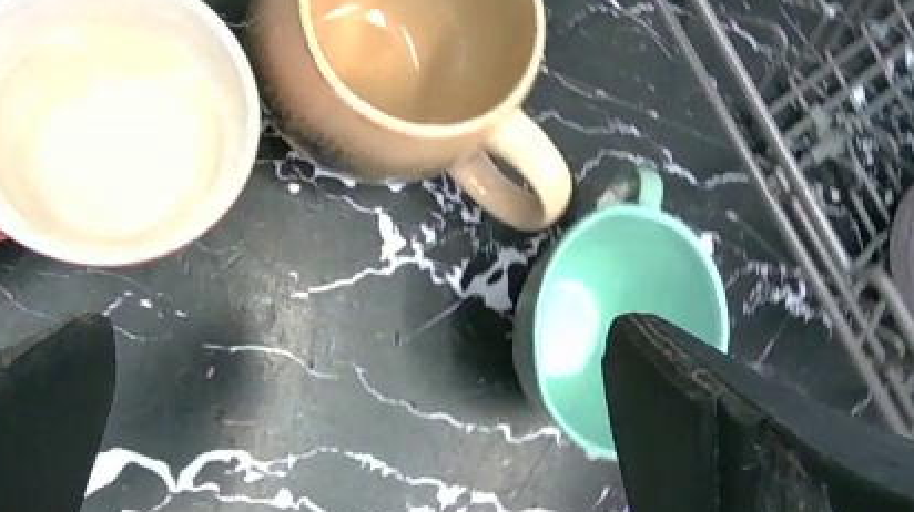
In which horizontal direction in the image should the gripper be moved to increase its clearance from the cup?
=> Right
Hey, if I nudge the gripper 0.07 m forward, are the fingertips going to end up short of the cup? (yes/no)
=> Yes
